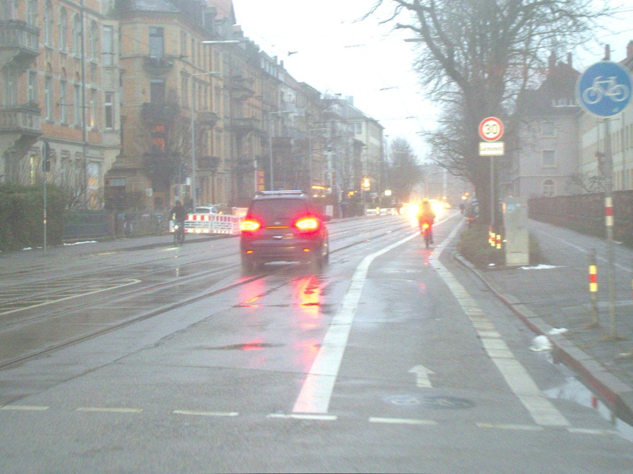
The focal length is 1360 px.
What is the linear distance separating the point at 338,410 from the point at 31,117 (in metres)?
53.9

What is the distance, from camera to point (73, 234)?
5092 centimetres

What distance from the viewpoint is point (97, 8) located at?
7573 cm

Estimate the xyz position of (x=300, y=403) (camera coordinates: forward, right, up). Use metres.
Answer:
(10.40, -0.12, -1.27)

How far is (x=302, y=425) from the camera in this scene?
9.54 m

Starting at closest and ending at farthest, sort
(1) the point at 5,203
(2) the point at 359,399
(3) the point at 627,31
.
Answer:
(2) the point at 359,399
(3) the point at 627,31
(1) the point at 5,203

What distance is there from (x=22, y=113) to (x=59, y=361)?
50393mm

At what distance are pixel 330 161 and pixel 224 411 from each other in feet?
78.6

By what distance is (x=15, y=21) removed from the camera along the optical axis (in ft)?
202

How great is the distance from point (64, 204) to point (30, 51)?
47.9 feet

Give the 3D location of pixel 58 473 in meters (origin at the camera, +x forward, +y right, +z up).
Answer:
(7.73, -1.47, -1.34)

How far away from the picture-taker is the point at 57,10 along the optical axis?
68.8m

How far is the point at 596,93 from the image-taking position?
46.6 ft

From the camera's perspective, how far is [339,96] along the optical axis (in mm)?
33673

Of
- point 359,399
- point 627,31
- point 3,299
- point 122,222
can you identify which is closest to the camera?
point 359,399

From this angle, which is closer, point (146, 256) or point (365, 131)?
point (365, 131)

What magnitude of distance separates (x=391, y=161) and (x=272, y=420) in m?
24.4

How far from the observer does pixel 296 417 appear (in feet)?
32.4

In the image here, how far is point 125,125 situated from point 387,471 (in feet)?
239

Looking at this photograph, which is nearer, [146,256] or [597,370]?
[597,370]

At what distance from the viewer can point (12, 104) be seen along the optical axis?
203ft

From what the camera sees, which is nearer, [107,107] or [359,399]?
[359,399]

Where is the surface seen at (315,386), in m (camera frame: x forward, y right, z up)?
(11.45, -0.01, -1.25)
